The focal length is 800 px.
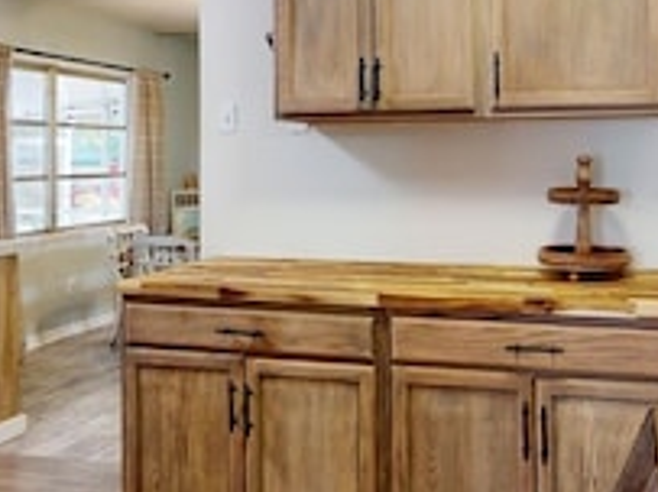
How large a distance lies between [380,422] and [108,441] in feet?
6.46

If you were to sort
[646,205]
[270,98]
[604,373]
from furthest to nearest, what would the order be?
[270,98], [646,205], [604,373]

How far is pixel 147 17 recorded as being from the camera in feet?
21.1

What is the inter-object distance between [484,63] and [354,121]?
22.4 inches

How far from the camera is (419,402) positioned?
2450 mm

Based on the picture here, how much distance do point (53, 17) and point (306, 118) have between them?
3814 millimetres

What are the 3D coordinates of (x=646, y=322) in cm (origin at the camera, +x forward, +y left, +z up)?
(218, -90, -21)

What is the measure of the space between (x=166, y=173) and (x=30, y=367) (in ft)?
7.45

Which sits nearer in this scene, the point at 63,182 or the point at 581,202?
the point at 581,202

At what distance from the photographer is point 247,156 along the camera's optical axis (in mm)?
3282

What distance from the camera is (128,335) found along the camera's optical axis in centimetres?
278

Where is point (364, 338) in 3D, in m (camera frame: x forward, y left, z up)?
(2.48, -0.13, -0.26)

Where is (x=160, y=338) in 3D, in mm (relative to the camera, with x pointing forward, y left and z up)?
(2745, 514, -277)

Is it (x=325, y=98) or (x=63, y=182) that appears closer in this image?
(x=325, y=98)

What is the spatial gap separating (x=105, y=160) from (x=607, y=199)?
16.3ft

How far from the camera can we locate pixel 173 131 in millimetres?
7525

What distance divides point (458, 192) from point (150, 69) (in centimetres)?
466

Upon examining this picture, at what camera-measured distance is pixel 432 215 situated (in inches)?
118

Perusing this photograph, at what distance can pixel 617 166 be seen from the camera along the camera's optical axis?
2.73m

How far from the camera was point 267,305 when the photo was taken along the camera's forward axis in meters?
2.60

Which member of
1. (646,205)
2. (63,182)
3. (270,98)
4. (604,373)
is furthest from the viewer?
(63,182)

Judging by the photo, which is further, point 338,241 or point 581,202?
point 338,241

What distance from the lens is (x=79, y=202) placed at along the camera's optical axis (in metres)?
6.46
